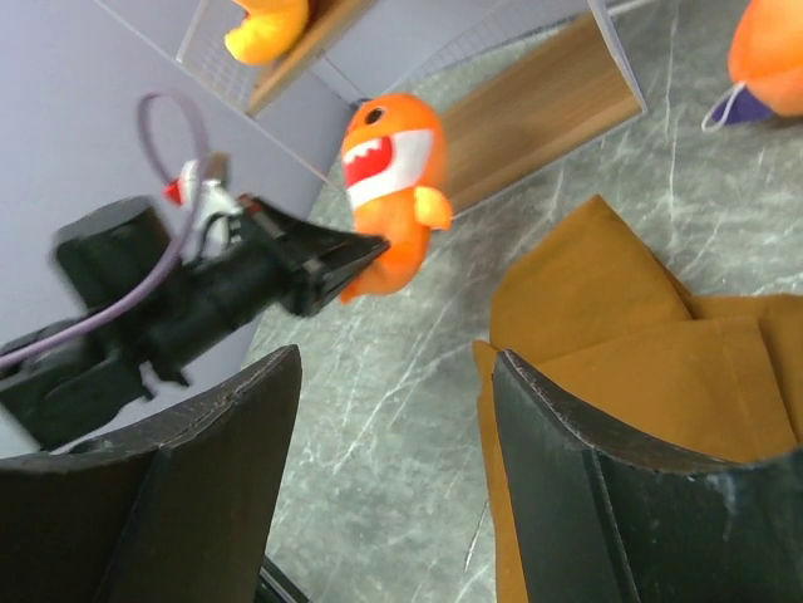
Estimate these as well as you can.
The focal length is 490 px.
how far left-right is the brown cloth at [698, 371] relative to the hand
Answer in inches. right: 6.9
How far away does the yellow toy at [274, 24] sit from the point where this was shot in inches? Number only. 16.5
Is the orange shark at [394, 143] at a distance of less than 6 inches from the tips of the gripper fingers? (Y/N) N.
How far laterally do the gripper fingers have to travel to be aligned with the yellow toy at [274, 24] in inches? left: 4.5
Tell me how much farther the gripper must advance to line up with the brown cloth at [698, 371]. Answer in inches. Number only. 2.8
